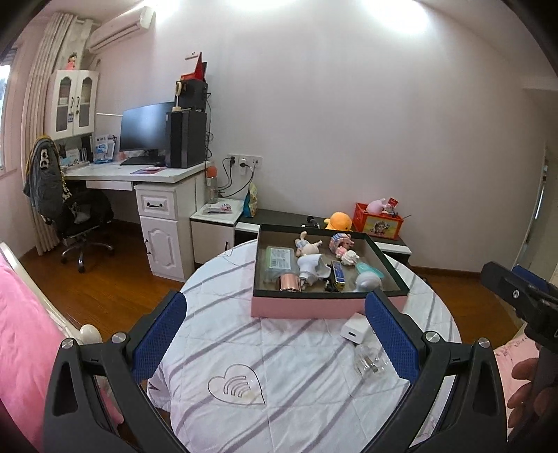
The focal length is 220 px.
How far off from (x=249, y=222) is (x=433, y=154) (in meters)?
1.52

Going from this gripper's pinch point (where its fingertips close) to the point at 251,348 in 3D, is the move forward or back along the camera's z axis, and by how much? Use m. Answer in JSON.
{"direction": "forward", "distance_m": 0.138}

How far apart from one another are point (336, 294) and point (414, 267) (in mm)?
1850

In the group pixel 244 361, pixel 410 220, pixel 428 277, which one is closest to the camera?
pixel 244 361

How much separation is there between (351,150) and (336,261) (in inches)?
45.93

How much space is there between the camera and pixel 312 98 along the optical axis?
49.51 inches

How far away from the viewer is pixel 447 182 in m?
1.34

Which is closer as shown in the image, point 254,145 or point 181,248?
point 181,248

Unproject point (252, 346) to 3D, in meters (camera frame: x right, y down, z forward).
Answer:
(-0.030, 0.166, 0.273)

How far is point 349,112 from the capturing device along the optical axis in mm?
1266

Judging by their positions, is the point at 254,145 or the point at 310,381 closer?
the point at 310,381

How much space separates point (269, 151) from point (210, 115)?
522mm

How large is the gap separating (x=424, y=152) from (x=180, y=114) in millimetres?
1741

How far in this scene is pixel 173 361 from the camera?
224 millimetres

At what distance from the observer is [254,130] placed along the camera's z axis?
4.577 ft

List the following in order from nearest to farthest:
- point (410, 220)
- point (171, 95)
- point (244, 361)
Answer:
point (244, 361) < point (171, 95) < point (410, 220)

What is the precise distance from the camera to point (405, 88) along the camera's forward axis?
3.637 feet

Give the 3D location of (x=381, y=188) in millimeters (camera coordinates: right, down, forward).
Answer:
(809, -307, 1457)

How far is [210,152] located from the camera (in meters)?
1.49

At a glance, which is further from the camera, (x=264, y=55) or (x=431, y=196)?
(x=431, y=196)

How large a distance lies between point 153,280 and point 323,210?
4.395 ft

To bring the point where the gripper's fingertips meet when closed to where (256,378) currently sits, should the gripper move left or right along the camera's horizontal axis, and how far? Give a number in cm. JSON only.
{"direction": "left", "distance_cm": 2.2}

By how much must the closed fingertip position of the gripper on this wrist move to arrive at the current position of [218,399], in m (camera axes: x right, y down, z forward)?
(-0.065, 0.167, 0.059)

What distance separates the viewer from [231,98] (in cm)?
130.7

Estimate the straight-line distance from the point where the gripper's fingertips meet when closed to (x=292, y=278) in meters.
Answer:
0.24

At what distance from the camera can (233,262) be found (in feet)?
1.50

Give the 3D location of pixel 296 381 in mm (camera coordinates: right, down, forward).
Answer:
(29, 196, 225)
